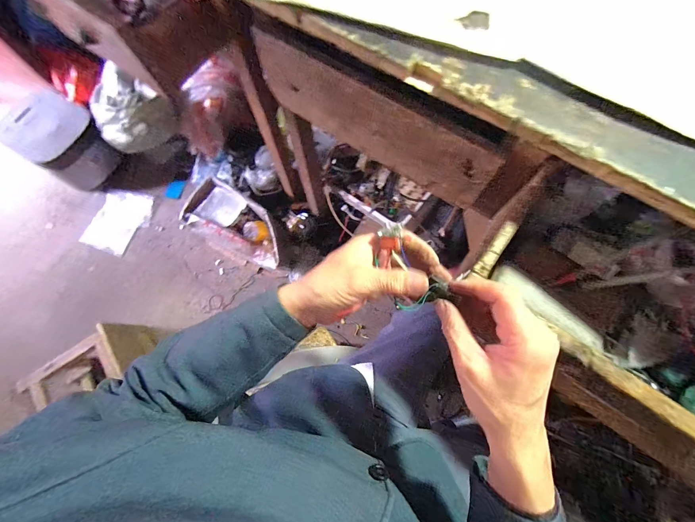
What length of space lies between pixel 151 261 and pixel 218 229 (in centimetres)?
37.5

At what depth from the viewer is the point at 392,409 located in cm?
47.2

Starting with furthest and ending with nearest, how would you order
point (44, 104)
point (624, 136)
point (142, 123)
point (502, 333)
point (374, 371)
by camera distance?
point (44, 104)
point (142, 123)
point (374, 371)
point (624, 136)
point (502, 333)

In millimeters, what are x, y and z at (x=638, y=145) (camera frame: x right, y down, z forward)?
(255, -102, 259)

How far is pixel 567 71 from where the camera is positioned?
0.374 m

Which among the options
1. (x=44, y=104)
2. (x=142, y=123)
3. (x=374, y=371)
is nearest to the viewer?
(x=374, y=371)

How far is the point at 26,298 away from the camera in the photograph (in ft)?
3.644

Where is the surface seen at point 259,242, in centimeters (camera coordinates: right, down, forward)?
(-29.0, -6.1, 96.7)

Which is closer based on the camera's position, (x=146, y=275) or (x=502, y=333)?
(x=502, y=333)

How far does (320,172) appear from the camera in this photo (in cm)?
90.1

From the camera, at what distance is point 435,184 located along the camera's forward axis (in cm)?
45.6

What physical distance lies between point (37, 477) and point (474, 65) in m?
0.446

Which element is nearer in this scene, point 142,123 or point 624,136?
point 624,136

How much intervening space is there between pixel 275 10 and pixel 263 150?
0.723 metres

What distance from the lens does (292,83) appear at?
474 millimetres

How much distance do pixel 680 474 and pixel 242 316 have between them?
816mm

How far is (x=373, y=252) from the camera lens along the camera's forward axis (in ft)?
0.953

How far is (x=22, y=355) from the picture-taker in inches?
48.09

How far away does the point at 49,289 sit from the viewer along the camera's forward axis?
1.103 metres

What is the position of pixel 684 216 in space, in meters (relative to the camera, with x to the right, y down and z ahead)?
(0.290, -0.038, 0.253)

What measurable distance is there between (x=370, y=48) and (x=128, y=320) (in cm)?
124.9

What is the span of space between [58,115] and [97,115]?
22.2 centimetres

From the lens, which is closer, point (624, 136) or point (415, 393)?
point (624, 136)
